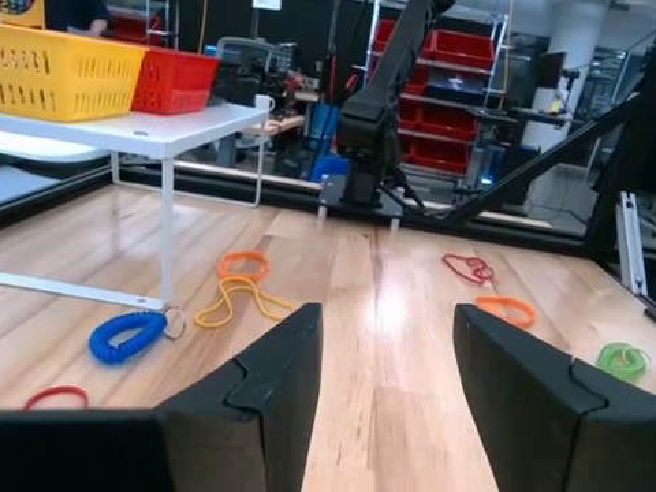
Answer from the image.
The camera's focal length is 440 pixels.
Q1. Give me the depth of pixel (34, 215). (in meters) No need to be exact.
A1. About 0.51 m

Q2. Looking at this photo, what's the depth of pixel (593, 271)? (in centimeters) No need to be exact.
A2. About 60 cm

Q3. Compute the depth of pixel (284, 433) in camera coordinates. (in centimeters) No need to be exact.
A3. About 7 cm

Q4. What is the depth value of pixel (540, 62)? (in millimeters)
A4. About 3610 mm

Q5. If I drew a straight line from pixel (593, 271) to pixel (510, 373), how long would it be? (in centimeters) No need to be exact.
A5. About 62 cm

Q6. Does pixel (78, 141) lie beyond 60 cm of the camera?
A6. Nope

